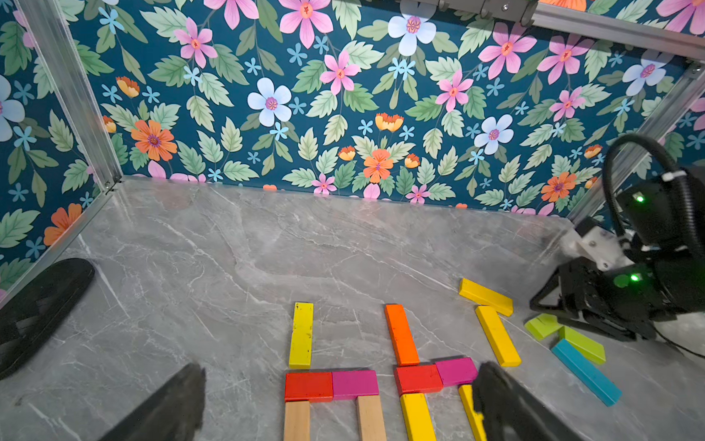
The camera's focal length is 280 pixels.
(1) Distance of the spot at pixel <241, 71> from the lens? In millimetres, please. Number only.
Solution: 512
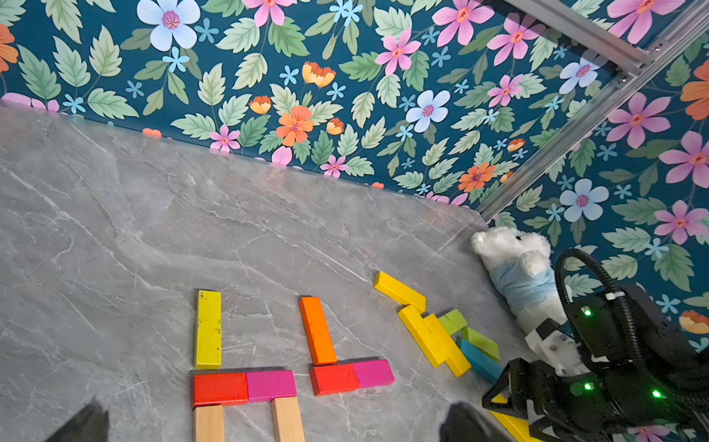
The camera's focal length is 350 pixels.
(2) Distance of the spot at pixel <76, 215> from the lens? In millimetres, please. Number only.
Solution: 392
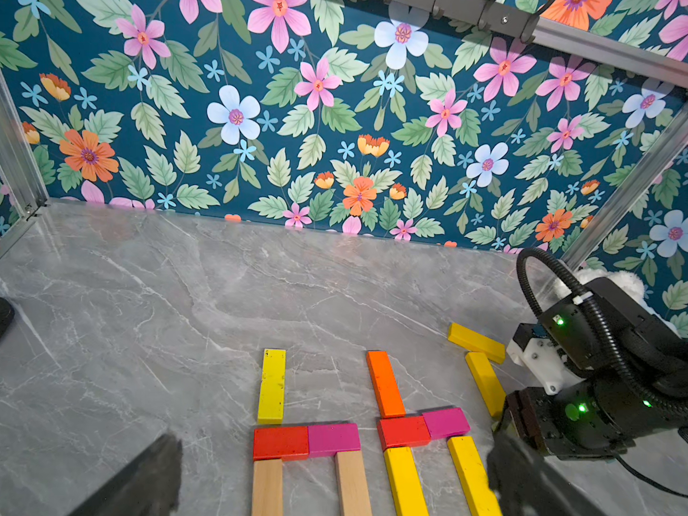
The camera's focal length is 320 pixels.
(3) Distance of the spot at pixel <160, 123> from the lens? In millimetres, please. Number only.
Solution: 538
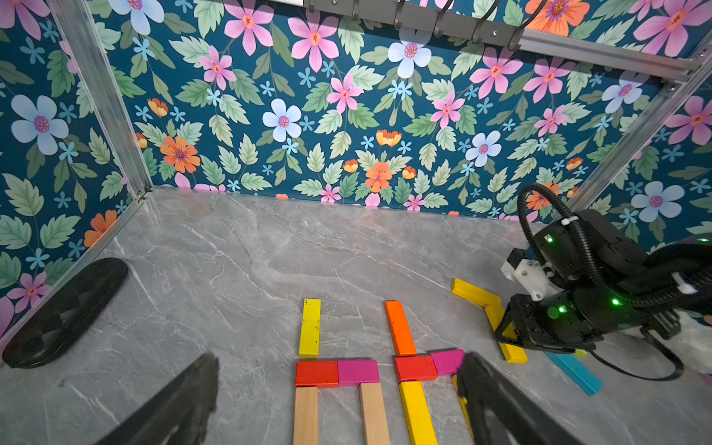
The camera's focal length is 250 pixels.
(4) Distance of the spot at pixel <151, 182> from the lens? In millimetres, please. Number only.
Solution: 637
